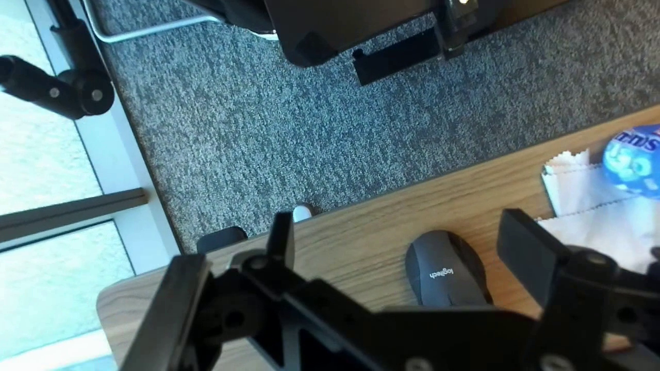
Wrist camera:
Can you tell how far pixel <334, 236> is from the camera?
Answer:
39.4 cm
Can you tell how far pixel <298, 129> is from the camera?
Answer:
115.9 cm
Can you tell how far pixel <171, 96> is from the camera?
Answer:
124.4 cm
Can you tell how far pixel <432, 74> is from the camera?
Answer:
104.3 cm
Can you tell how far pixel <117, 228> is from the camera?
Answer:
135.7 cm
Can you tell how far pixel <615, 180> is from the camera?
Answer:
30.4 cm
